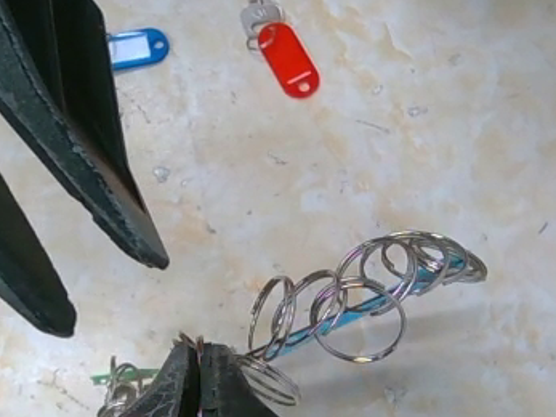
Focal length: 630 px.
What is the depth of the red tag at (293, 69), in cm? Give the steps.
Real span ~ 4.9 cm
Edge pixels: (267, 24), (309, 95)
Span in the image = sqrt((309 - 267)**2 + (95 - 24)**2) = 82 px
Distance from the camera = focal length * real span / span in the image = 630 * 4.9 / 82 = 37.6 cm
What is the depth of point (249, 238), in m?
0.341
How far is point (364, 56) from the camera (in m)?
0.355
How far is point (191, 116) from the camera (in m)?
0.358
